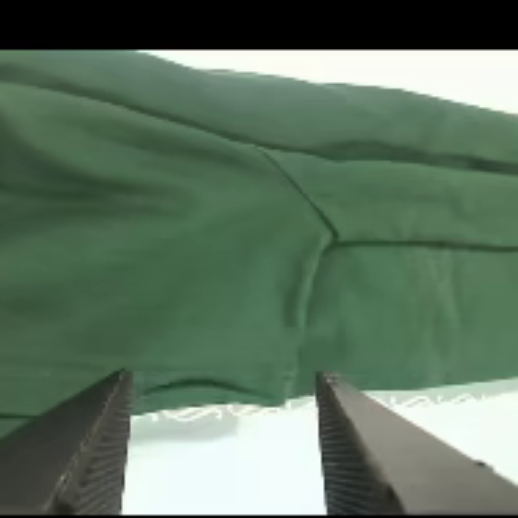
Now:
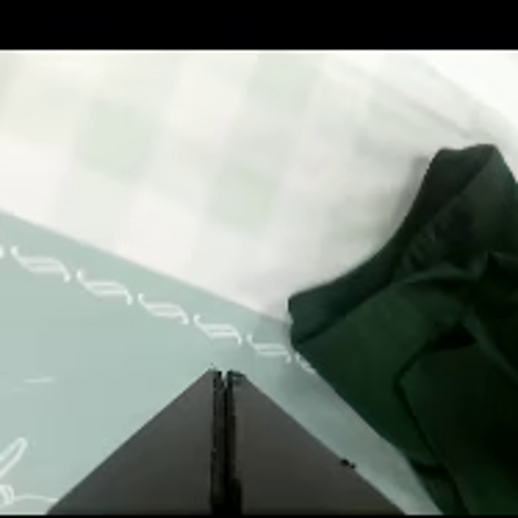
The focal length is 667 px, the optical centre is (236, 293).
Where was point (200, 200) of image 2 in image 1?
out of view
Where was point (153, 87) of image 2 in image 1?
out of view
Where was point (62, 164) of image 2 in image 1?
out of view
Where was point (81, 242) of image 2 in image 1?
out of view
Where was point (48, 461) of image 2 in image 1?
out of view
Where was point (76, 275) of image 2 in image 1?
out of view
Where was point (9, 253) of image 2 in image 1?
out of view
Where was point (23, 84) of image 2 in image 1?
out of view
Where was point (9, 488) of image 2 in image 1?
out of view
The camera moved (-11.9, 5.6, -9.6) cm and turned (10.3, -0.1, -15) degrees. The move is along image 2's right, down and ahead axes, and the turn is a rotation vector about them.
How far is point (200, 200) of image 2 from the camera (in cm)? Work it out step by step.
Same point in image 1: out of view, so can't triangulate
Depth by eye ≈ 37.0 cm
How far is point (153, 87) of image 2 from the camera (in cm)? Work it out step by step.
Same point in image 1: out of view, so can't triangulate
Depth by eye ≈ 36.0 cm
